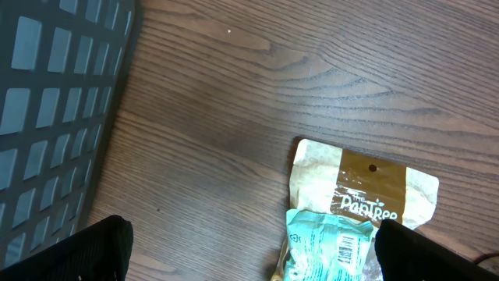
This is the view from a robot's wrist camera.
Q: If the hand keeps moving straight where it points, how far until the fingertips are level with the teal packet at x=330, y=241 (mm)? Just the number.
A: 101
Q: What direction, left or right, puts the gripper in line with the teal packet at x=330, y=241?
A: right
